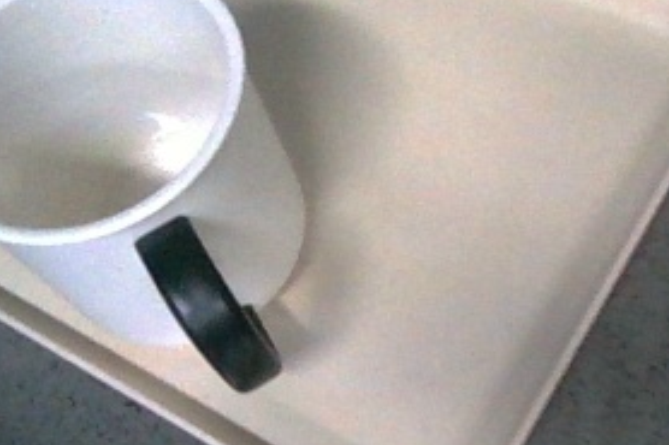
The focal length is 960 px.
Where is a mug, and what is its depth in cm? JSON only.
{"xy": [92, 123], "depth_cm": 32.7}
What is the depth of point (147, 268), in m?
0.26
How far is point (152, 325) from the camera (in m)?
0.30
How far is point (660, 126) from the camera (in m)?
0.34
